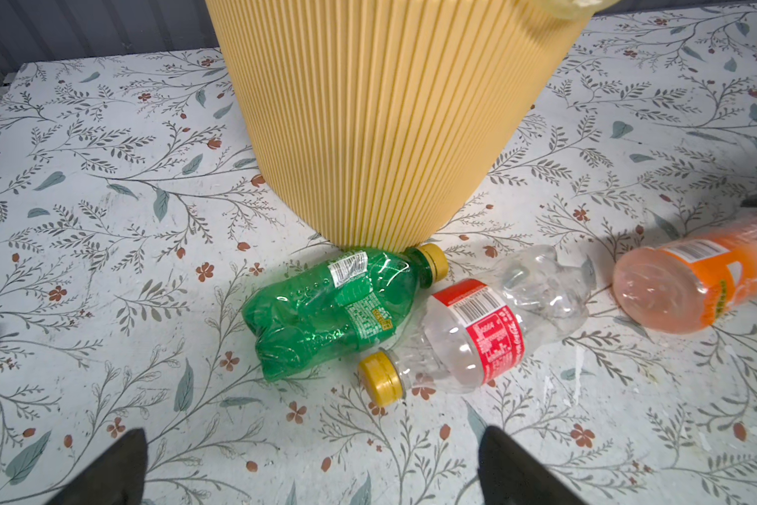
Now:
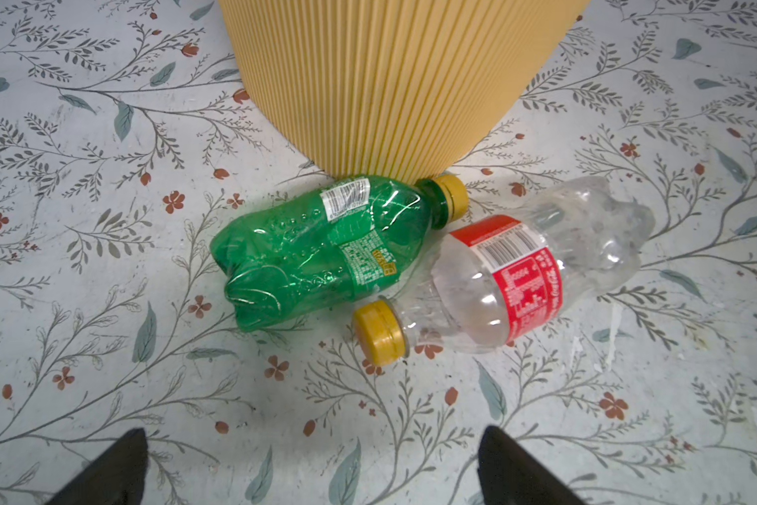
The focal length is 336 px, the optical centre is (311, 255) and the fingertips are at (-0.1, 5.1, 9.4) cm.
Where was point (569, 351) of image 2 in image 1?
[542, 389]
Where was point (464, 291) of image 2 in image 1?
[446, 341]
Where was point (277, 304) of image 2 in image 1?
[297, 357]
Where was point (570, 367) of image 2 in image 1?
[543, 403]
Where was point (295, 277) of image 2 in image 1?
[310, 333]
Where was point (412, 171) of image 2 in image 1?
[401, 241]
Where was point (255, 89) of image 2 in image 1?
[270, 173]
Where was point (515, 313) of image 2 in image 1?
[486, 358]
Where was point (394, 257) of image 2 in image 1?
[390, 314]
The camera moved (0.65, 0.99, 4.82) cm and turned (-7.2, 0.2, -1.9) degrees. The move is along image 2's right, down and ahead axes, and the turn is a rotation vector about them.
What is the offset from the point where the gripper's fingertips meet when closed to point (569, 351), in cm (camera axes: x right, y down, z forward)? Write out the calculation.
In image 1: (542, 389)
Lens distortion: small
Corrected for the turn = (542, 389) rotated by (7.2, -0.2, 1.9) degrees = (527, 349)
Parallax in x = 527 - 569 = -42 px
Pixels from centre = 527 - 311 = 216 px
Depth = (focal length * move right - pixels from centre * move ahead) / parallax = (336 * 0.65 - 216 * 4.82) / (-42) = (218.4 - 1041.12) / (-42) = -822.72 / (-42) = 19.6 cm
Right of the camera ~ 15.1 cm
Down from the camera ~ 5.3 cm
Offset = (right, down, depth) - fingertips = (15.1, 5.3, 19.6) - (-0.1, 5.1, 9.4) = (15.2, 0.2, 10.2) cm
Is that point where the fingertips would close? no
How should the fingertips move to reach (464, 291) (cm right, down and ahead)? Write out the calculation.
In image 1: (446, 341)
Lens distortion: small
Corrected for the turn = (446, 341) rotated by (7.2, -0.2, 1.9) degrees = (439, 301)
Parallax in x = 439 - 464 = -25 px
Pixels from centre = 439 - 311 = 128 px
Depth = (focal length * move right - pixels from centre * move ahead) / parallax = (336 * 0.65 - 128 * 4.82) / (-25) = (218.4 - 616.96) / (-25) = -398.56 / (-25) = 15.9 cm
Right of the camera = (x - centre x) * depth / focal length = (464 - 311) * 15.9 / 336 = 7.2 cm
Down from the camera = (y - centre y) * depth / focal length = (291 - 255) * 15.9 / 336 = 1.7 cm
Offset = (right, down, depth) - fingertips = (7.2, 1.7, 15.9) - (-0.1, 5.1, 9.4) = (7.3, -3.4, 6.5) cm
Is that point where the fingertips would close? no
